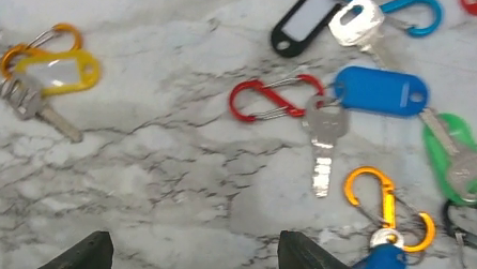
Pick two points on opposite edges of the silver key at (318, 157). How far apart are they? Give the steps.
True size: about 4.6 cm
Endpoints: (312, 189), (329, 104)
Size in pixels = sqrt((329 - 312)^2 + (189 - 104)^2) = 87 px
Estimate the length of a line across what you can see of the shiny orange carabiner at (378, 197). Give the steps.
True size: about 2.8 cm
Endpoints: (351, 174), (394, 210)
Size in pixels = sqrt((394 - 351)^2 + (210 - 174)^2) = 56 px
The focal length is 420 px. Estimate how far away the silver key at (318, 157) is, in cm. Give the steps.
Distance = focal length * true size / size in pixels = 420 * 4.6 / 87 = 22.2 cm
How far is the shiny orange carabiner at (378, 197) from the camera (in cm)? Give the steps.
Distance = focal length * true size / size in pixels = 420 * 2.8 / 56 = 21.0 cm
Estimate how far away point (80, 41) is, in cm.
24.5
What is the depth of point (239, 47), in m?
0.236
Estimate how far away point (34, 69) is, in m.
0.238
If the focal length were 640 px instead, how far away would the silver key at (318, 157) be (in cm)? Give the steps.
Distance = focal length * true size / size in pixels = 640 * 4.6 / 87 = 33.8 cm
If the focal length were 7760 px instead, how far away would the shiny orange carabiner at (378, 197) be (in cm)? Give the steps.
Distance = focal length * true size / size in pixels = 7760 * 2.8 / 56 = 388.0 cm
